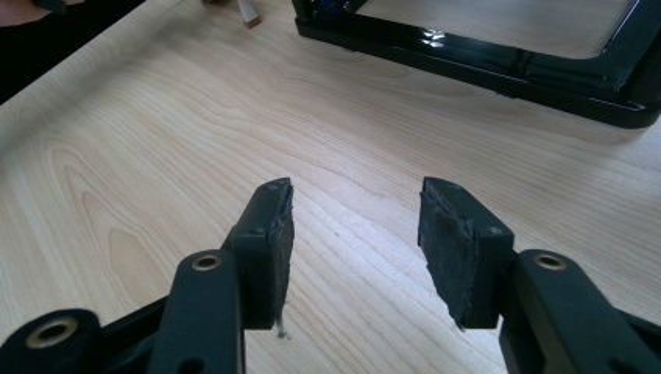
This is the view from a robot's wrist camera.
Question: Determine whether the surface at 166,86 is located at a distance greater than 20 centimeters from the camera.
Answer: yes

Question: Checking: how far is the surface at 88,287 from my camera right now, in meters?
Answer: The surface at 88,287 sits about 0.220 meters away.

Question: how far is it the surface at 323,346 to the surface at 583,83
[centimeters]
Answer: Approximately 19.7 centimeters.

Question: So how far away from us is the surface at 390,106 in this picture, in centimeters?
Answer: 23.3 centimeters, roughly.

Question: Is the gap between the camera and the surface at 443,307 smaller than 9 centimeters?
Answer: no

